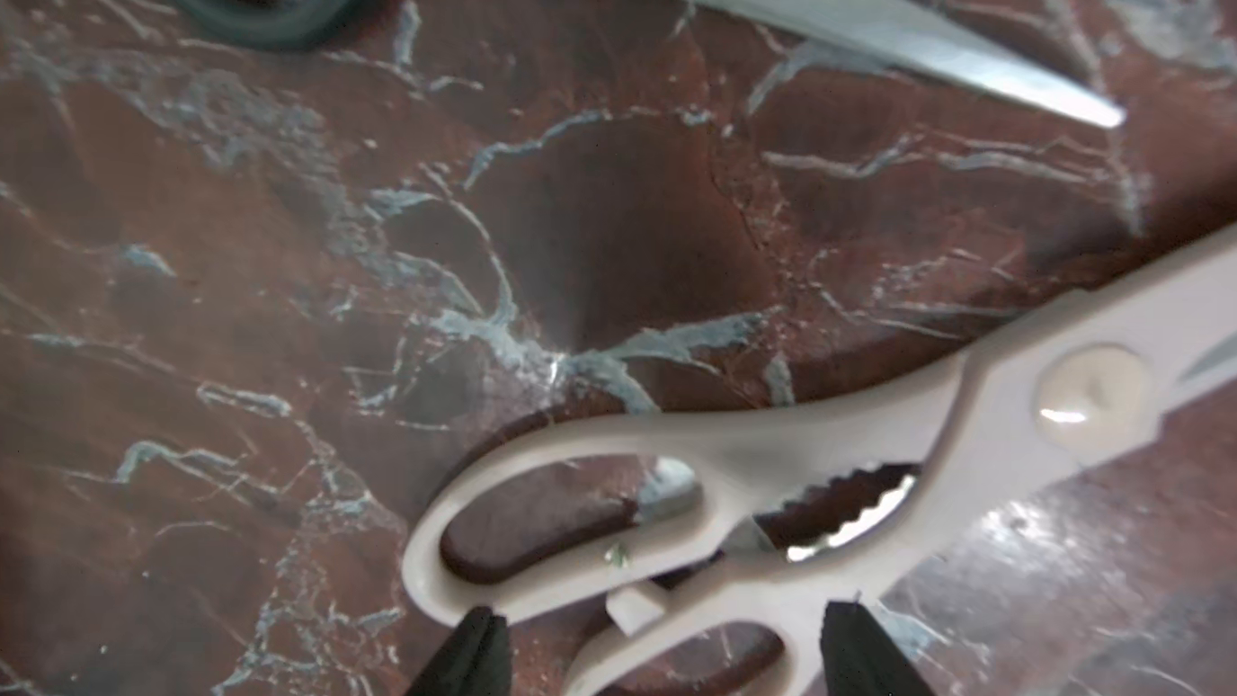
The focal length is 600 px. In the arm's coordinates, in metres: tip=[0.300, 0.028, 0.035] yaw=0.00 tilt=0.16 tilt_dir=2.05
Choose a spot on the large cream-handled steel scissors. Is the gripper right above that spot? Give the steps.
Large cream-handled steel scissors: at (1057, 392)
Spot straight below the gripper: (671, 548)
Offset right in the picture ~ 0.059 m
Offset up in the picture ~ 0.034 m
Picture right, in the arm's axes = (cos(yaw), sin(yaw)) = (cos(0.00), sin(0.00)) = (1.000, 0.000)
Picture up, in the arm's axes = (-sin(yaw), cos(yaw)) = (0.000, 1.000)
Move = offset right * picture right + offset up * picture up = 0.059 * (1.000, 0.000) + 0.034 * (0.000, 1.000) = (0.059, 0.034) m
Goal = tip + move = (0.300, 0.028) + (0.059, 0.034) = (0.359, 0.062) m
Distance to move = sqrt(0.059**2 + 0.034**2) = 0.068 m
Lined up (within 0.02 m)? 0.068 >= 0.02, so no
